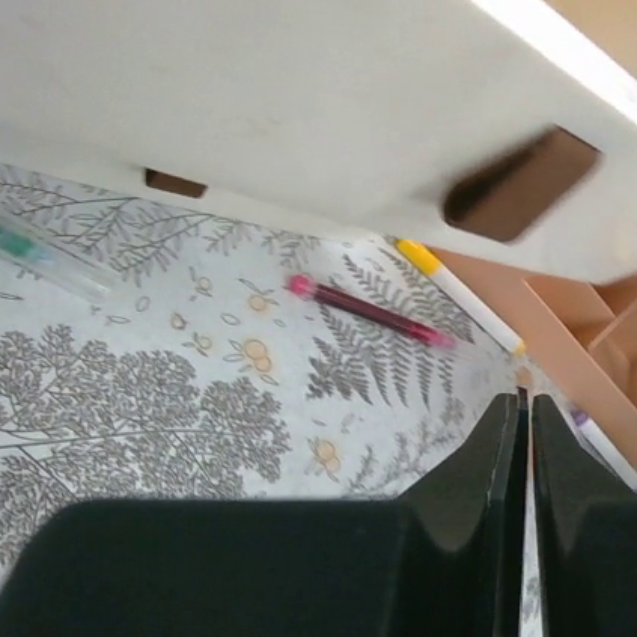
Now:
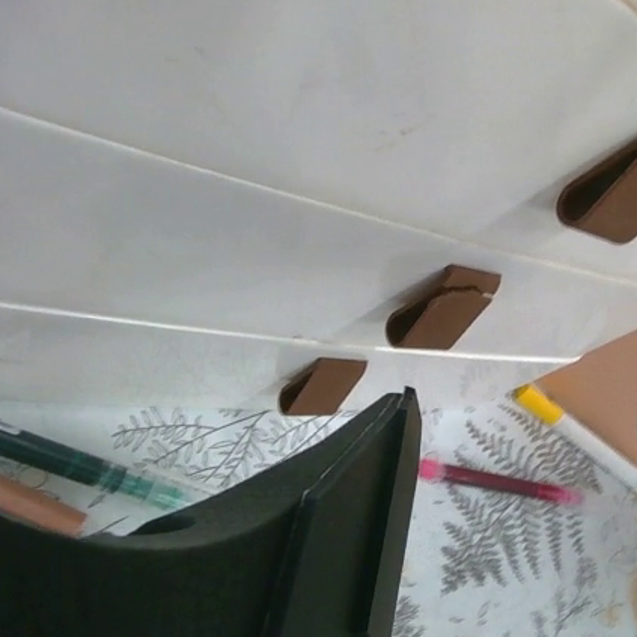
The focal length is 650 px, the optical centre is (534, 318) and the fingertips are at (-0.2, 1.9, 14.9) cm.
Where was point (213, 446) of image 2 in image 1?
[73, 216]
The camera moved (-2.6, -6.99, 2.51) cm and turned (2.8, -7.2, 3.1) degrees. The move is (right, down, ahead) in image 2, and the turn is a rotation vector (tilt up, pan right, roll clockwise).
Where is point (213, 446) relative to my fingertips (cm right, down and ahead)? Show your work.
In image 1: (73, 216)
Lens distortion: small
Corrected for the turn = (73, 216) rotated by (-2.8, 7.2, -3.1) degrees = (185, 276)
Parallax in y = 276 - 446 = -170 px
Pixels from centre = 276 - 318 = -42 px
Depth = (focal length · move down - pixels from centre · move ahead) / parallax = (650 · (-6.99) - (-42) · 2.51) / (-170) = (-4543.5 - (-105.42)) / (-170) = -4438.08 / (-170) = 26.1 cm
Right of the camera = (x - centre x) · depth / focal length = (213 - 534) · 26.1 / 650 = -12.9 cm
Down from the camera = (y - centre y) · depth / focal length = (446 - 318) · 26.1 / 650 = 5.1 cm
From the fingertips = (right, down, depth) - fingertips = (-12.9, 5.1, 26.1) - (-0.2, 1.9, 14.9) = (-12.7, 3.2, 11.2) cm
Would closing now pinch that exact spot? no
